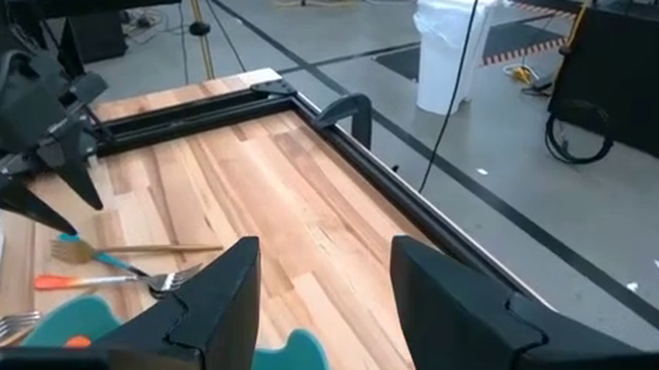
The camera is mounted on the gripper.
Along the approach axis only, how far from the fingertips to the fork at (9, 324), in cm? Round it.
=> 24
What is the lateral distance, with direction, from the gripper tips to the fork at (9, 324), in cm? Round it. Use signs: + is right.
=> -26
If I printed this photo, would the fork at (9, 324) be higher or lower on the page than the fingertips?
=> lower
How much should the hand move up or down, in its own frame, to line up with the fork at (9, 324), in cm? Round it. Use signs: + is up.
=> -21
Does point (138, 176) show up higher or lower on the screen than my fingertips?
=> higher
